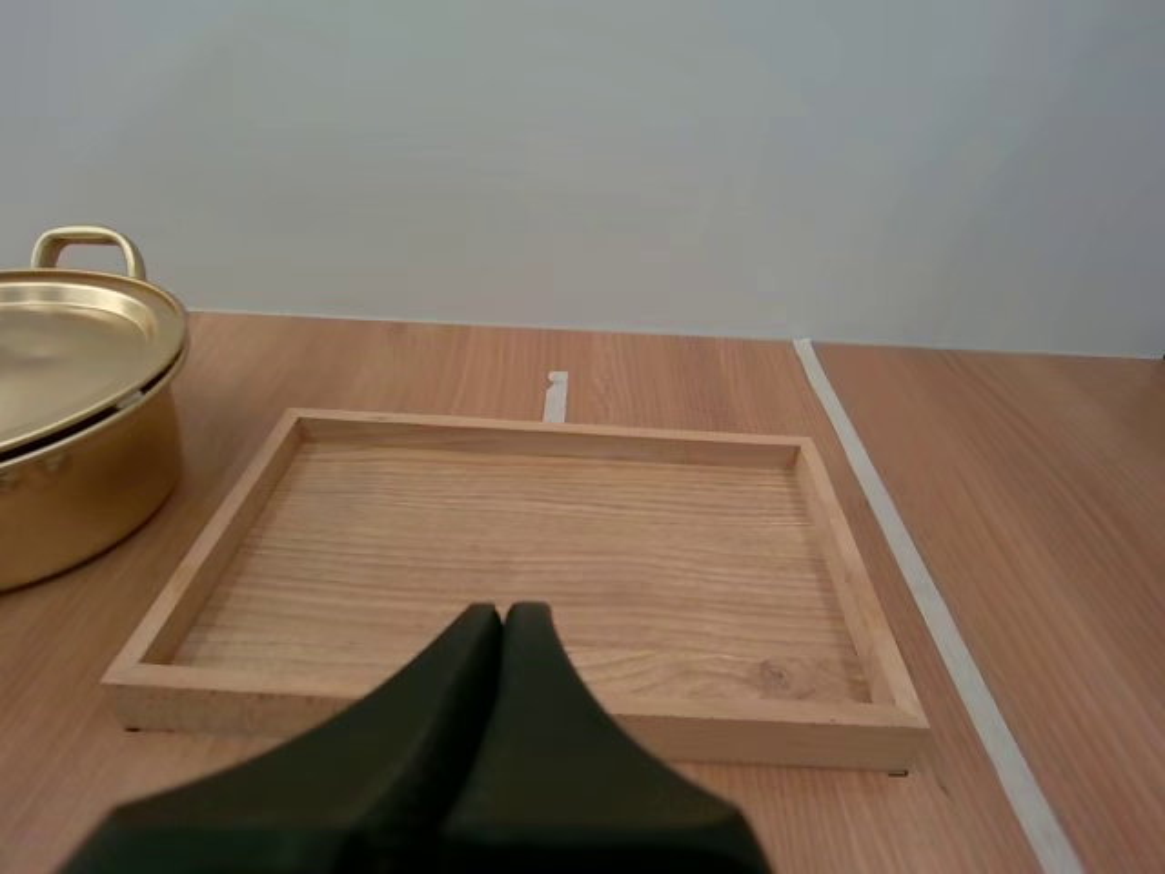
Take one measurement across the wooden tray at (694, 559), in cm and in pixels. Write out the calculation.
True span ~ 25.9 cm
Edge pixels: (178, 566), (879, 606)
Span in pixels = sqrt((879 - 178)**2 + (606 - 566)**2) = 702 px
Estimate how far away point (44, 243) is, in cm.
34.7
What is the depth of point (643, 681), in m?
0.246
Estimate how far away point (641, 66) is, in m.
0.385
